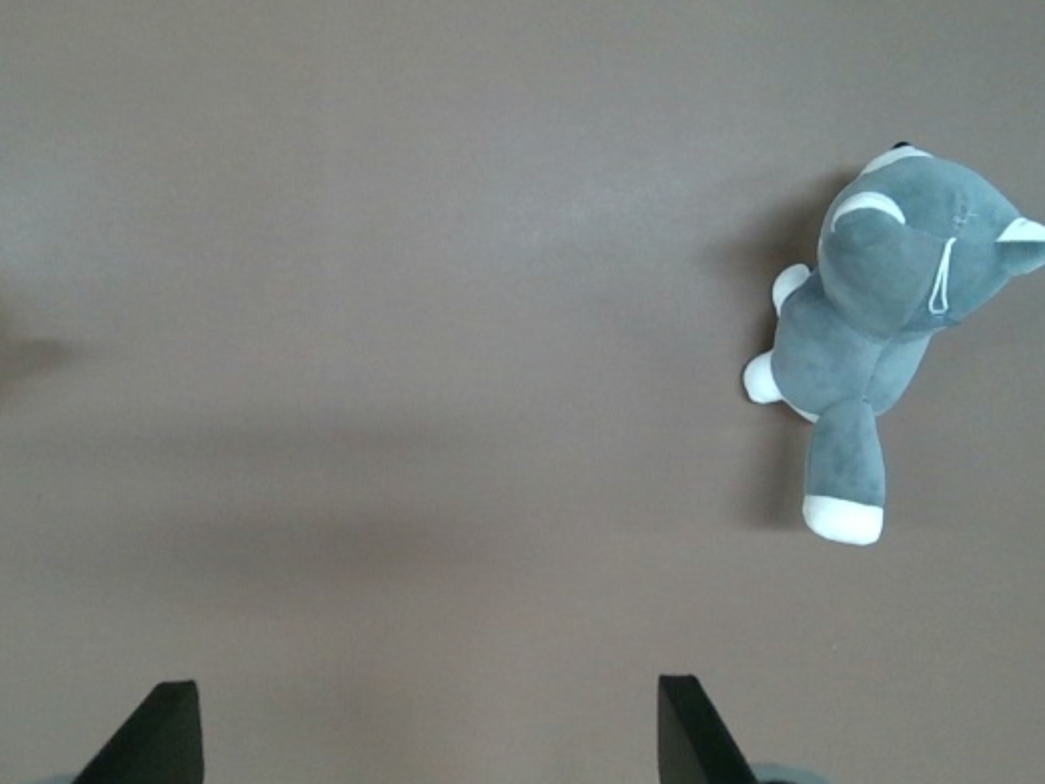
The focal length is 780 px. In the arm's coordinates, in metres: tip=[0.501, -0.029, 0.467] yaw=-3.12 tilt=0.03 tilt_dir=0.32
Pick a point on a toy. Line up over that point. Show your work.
Toy: at (919, 243)
Where the gripper would land: (480, 407)
Gap right in the picture ≈ 0.270 m
Gap up in the picture ≈ 0.117 m
Picture right, in the arm's axes = (cos(yaw), sin(yaw)) = (cos(-3.12), sin(-3.12)) = (-1.000, -0.022)
Picture up, in the arm's axes = (-sin(yaw), cos(yaw)) = (0.022, -1.000)
Move = gap right * picture right + gap up * picture up = 0.270 * (-1.000, -0.022) + 0.117 * (0.022, -1.000) = (-0.267, -0.123) m
Target = tip + move = (0.501, -0.029) + (-0.267, -0.123) = (0.234, -0.152) m
Length of the move = sqrt((-0.267)^2 + (-0.123)^2) = 0.294 m
Lined up before moving (within 0.02 m)? 0.294 >= 0.02, so no
